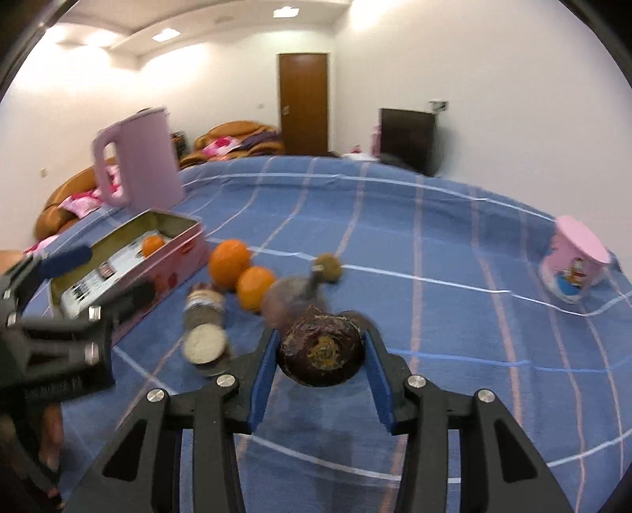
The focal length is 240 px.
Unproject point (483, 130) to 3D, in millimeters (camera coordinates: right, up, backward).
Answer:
(893, 762, -921)

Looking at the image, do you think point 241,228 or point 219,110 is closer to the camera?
point 241,228

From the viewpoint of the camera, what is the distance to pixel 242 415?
0.202 ft

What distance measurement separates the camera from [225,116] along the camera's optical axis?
3290mm

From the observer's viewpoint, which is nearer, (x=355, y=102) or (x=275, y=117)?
(x=355, y=102)

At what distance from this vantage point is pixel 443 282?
22.6 centimetres

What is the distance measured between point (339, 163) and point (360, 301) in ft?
0.856

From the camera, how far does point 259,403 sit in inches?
2.84

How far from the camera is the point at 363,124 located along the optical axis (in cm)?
255.3

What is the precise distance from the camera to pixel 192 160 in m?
2.830

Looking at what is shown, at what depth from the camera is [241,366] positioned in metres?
0.085

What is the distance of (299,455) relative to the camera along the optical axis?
109 millimetres

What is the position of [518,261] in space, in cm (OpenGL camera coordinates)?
(28.3, 1.5, -25.8)

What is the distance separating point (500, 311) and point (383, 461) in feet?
0.578

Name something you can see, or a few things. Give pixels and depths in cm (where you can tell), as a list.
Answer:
- counter (434,245): 28.4 cm
- cartoon cup (574,268)
- pink kettle (136,158): 32.1 cm

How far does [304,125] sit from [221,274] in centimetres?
437.4

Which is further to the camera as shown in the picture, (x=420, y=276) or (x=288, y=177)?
(x=288, y=177)

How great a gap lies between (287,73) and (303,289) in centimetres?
449.3
